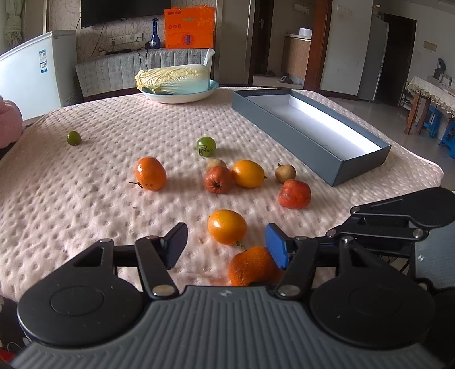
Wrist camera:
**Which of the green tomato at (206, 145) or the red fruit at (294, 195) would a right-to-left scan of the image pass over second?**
The green tomato

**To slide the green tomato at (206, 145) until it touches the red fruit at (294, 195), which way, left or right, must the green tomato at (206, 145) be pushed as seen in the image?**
Right

